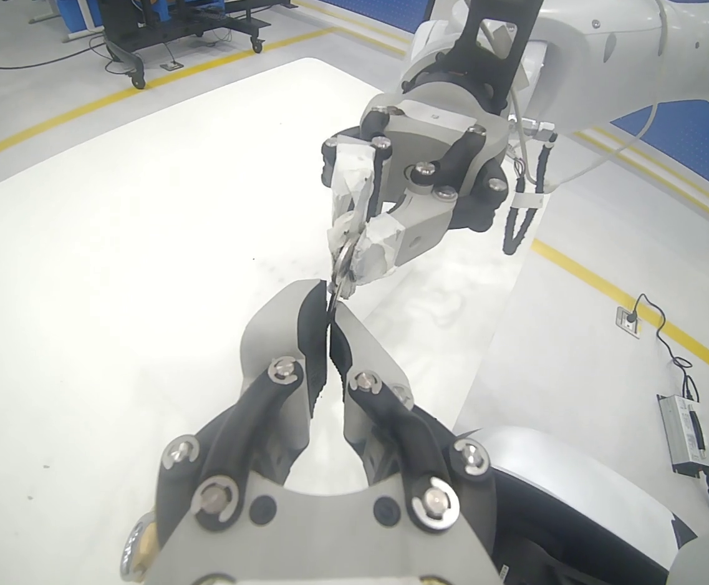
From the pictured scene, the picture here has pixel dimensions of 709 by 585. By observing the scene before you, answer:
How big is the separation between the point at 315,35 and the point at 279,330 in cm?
352.3

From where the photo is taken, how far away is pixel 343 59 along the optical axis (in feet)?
8.142

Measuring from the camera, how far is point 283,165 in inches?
17.33

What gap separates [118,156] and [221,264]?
0.239m

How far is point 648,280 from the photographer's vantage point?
61.88 inches

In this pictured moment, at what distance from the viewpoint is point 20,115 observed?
1.420 metres

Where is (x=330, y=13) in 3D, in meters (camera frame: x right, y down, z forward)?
(-0.233, -2.757, 2.908)

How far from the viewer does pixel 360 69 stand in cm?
243.1

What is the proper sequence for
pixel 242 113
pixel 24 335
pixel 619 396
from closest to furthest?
pixel 24 335, pixel 242 113, pixel 619 396

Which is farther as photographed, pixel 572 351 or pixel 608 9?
pixel 572 351

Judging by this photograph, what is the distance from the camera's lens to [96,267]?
28.6 centimetres

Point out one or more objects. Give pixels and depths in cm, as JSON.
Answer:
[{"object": "thin metal key", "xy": [340, 271], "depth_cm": 11.1}]

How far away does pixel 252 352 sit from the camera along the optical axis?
9.8 cm

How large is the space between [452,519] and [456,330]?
0.315 m

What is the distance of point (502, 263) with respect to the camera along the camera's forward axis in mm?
441

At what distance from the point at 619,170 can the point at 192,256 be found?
118.09 inches

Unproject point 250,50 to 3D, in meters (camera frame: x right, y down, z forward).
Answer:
(-0.814, -1.911, 2.280)

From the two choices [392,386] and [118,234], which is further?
[118,234]
